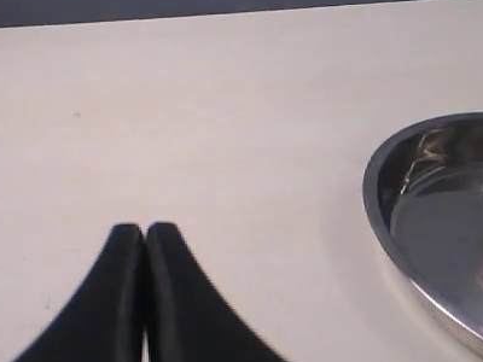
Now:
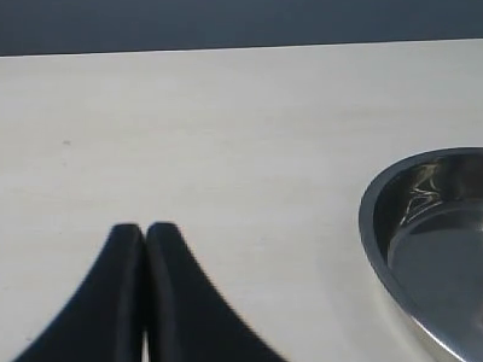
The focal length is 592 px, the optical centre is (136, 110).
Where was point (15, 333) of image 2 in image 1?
[31, 303]
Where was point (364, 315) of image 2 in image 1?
[366, 279]
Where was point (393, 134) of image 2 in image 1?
[398, 98]
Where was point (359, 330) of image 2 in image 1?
[361, 293]
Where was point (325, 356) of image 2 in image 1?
[328, 319]
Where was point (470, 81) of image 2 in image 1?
[478, 41]
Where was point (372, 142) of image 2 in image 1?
[377, 107]
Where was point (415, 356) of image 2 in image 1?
[416, 317]
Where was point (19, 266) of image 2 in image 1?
[33, 238]
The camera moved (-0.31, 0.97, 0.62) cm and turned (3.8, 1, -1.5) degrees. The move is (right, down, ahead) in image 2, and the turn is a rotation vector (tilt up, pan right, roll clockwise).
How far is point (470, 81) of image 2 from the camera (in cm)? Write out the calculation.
Match in image 1: (478, 41)
Lens distortion: too large to triangulate
Estimated depth ≈ 63.1 cm
